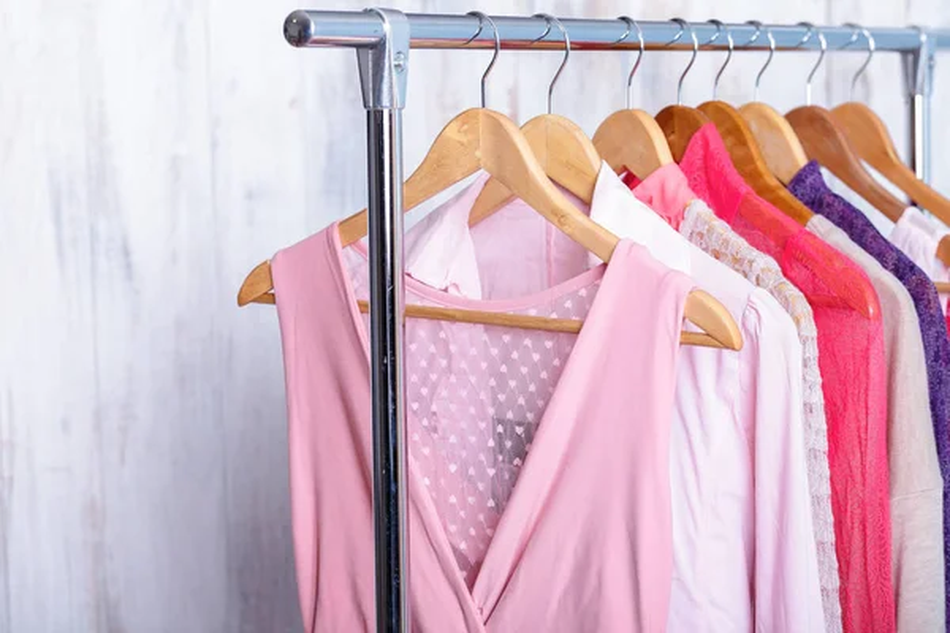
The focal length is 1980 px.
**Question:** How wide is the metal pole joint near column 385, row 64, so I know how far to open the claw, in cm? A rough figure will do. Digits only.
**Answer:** 4

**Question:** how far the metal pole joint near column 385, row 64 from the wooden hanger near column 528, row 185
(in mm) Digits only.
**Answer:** 215

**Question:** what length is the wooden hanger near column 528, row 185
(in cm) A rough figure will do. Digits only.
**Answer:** 44

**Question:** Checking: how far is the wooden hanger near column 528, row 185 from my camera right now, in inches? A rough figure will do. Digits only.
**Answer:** 71

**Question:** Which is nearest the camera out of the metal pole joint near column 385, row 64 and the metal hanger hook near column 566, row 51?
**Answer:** metal pole joint

